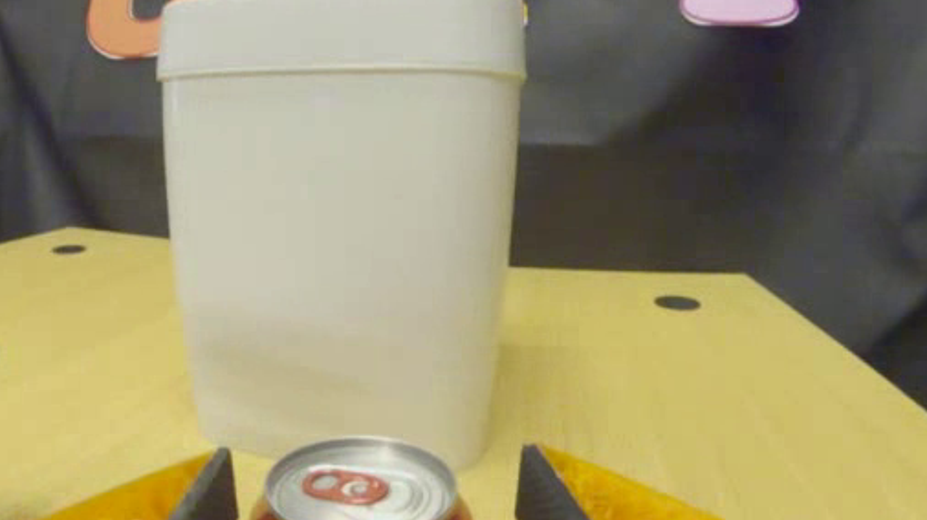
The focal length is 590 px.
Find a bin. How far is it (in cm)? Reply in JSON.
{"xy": [338, 240], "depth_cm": 29.2}
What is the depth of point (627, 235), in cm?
71.8
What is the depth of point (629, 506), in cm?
10.4
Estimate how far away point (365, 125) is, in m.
0.276
